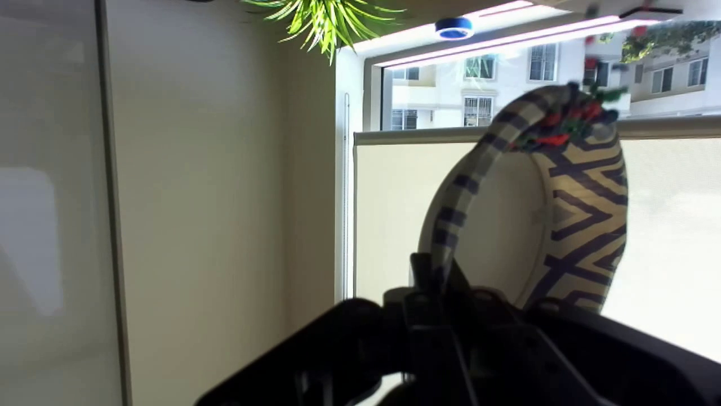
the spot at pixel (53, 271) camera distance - 81.9 cm
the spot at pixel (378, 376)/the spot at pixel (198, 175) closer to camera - The spot at pixel (378, 376)
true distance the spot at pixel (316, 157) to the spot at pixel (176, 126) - 31.9 cm
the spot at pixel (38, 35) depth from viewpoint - 76.6 cm
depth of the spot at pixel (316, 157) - 99.9 cm
